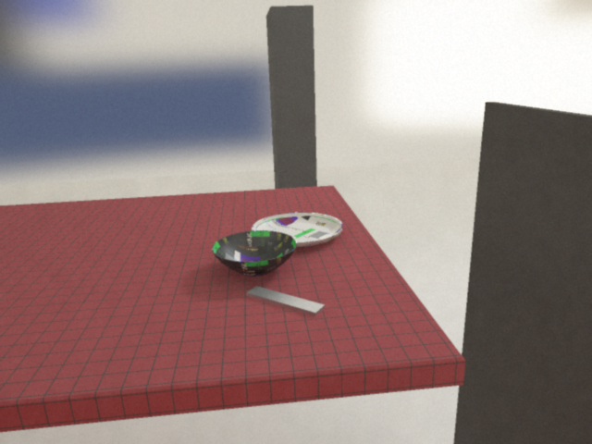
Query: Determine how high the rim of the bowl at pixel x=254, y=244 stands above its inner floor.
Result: 3 cm
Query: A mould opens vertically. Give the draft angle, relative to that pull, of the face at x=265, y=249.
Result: 48°
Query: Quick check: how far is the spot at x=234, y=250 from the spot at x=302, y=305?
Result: 16 cm
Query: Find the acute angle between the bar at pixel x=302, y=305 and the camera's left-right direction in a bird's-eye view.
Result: 33°
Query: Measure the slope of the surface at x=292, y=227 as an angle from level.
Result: 1°
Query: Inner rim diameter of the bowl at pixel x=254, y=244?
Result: 11 cm
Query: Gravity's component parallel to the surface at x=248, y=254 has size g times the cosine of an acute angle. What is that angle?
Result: 52°
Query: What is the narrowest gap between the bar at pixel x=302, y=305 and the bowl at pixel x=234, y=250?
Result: 2 cm
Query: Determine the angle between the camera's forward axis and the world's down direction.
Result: 71°
